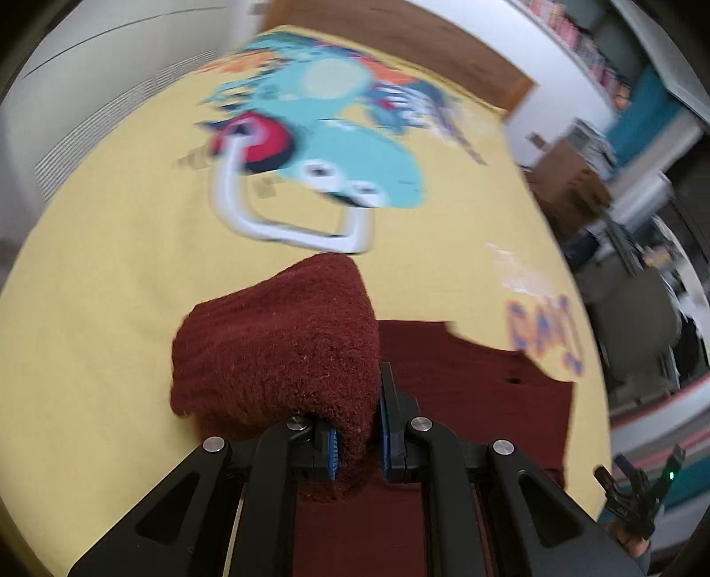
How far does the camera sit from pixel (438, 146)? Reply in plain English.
76 cm from the camera.
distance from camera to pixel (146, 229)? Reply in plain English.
The camera is 28 cm from pixel (146, 229).
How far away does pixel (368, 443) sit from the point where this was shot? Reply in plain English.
Estimated at 8 cm.
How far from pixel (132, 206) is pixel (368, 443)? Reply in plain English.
Close to 43 cm.
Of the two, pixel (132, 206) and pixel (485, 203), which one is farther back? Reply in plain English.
It's pixel (485, 203).
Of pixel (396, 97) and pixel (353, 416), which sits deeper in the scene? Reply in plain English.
Pixel (396, 97) is further.
